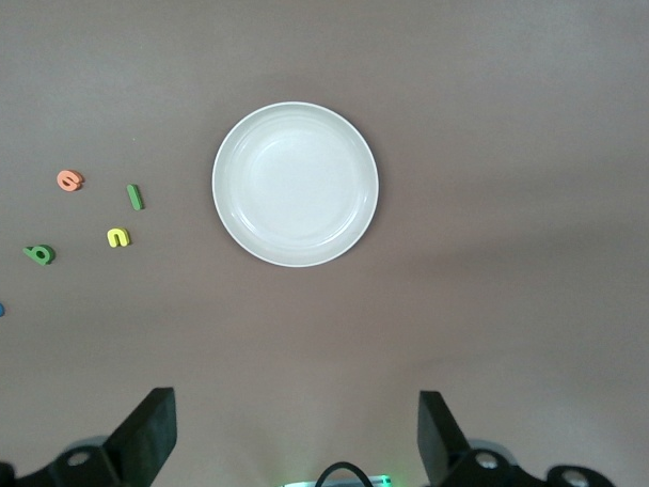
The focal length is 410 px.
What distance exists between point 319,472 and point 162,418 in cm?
60.9

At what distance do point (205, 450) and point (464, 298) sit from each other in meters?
0.465

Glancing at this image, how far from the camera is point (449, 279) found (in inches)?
21.79

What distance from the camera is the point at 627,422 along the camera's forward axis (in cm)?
62.0

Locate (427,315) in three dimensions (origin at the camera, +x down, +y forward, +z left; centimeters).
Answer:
(10.0, 57.0, -14.3)

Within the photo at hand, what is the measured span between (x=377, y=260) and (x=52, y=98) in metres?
0.442

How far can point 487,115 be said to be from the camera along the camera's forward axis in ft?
1.608

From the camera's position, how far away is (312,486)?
0.668 metres

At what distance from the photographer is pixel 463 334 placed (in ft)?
1.898

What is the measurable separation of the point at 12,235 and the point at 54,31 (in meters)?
0.264

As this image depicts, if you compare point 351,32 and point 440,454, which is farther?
point 351,32

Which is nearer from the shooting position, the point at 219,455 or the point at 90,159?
the point at 90,159

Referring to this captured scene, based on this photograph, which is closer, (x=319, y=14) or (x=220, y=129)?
(x=319, y=14)

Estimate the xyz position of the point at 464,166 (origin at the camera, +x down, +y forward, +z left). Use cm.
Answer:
(-9.5, 50.8, -17.3)

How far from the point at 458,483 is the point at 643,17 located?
1.886 ft

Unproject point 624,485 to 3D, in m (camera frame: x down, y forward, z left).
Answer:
(0.393, 0.656, -0.488)

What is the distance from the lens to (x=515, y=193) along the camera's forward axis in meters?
0.517

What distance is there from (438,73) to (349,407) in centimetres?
47.6

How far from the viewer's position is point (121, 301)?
57.1 centimetres

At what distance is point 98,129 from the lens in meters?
0.502

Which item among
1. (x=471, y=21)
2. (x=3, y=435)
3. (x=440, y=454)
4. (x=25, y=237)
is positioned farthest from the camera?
(x=3, y=435)

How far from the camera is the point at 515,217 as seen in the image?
0.527 m

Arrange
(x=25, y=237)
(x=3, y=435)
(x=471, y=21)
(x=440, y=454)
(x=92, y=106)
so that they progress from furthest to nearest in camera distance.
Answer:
(x=3, y=435) > (x=25, y=237) > (x=92, y=106) > (x=471, y=21) > (x=440, y=454)
